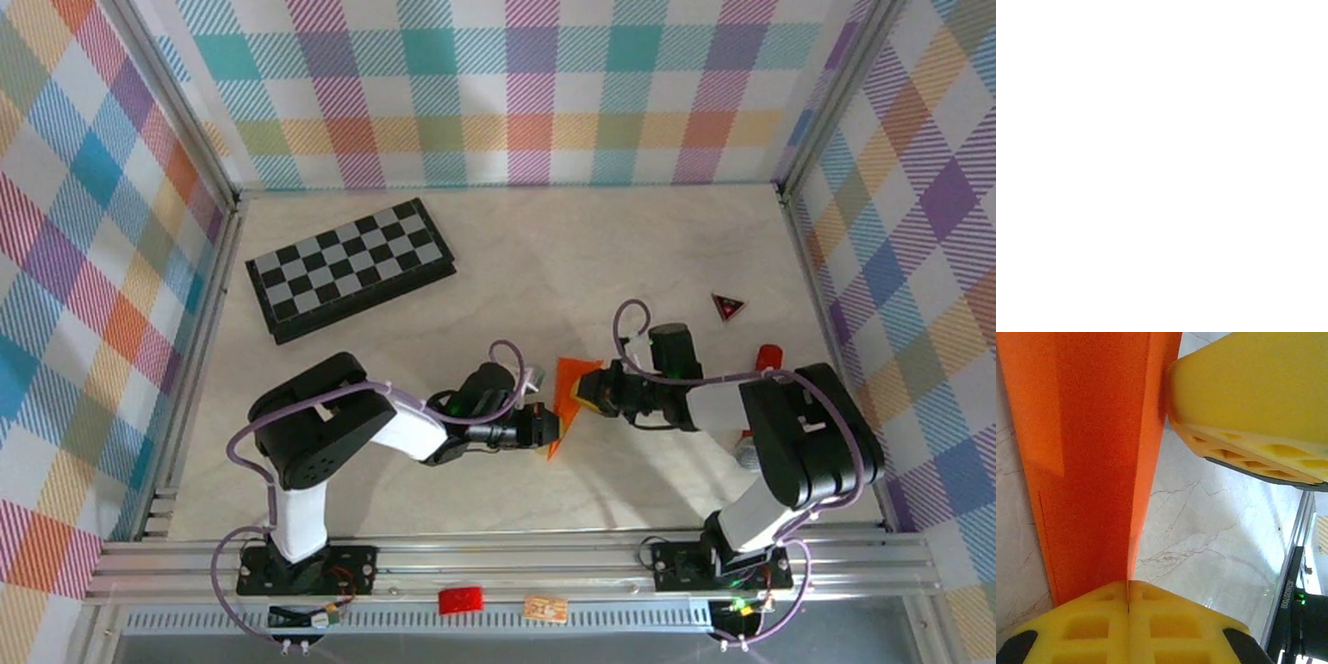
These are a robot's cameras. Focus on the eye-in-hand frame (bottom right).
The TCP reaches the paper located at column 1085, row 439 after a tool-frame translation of 1 cm left, 5 cm up and 1 cm forward.
